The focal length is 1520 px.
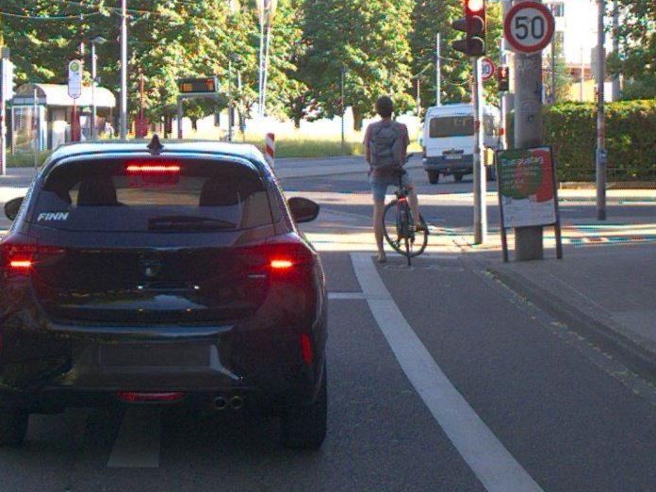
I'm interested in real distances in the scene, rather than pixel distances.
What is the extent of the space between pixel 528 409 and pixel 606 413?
42 centimetres

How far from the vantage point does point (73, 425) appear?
7.23m

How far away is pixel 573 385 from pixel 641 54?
34507 millimetres

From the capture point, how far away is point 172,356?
6.89 meters

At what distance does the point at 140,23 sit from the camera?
73.6 m

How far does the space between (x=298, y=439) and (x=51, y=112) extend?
55.3m

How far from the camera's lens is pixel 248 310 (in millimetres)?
6955

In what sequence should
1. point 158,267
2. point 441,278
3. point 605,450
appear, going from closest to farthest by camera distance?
point 158,267
point 605,450
point 441,278

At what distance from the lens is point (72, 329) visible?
7005 millimetres

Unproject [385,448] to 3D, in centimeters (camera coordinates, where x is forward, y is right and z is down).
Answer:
(755, 28, 94)

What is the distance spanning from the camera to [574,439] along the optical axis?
7.87 metres

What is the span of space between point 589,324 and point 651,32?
31.8 meters

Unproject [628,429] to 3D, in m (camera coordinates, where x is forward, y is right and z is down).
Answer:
(8.12, 1.55, 0.90)

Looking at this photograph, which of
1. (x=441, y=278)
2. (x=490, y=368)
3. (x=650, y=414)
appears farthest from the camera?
(x=441, y=278)

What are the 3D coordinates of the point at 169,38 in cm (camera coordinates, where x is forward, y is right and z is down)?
(7570, -798, -995)

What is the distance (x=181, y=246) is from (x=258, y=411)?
0.95 m

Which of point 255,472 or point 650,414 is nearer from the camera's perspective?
point 255,472

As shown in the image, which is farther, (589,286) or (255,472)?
(589,286)

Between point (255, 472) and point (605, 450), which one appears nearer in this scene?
point (255, 472)

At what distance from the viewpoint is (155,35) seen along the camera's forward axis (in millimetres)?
74085

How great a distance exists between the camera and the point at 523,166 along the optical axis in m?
38.9

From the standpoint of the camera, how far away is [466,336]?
11.5m

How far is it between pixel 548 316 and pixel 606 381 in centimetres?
329
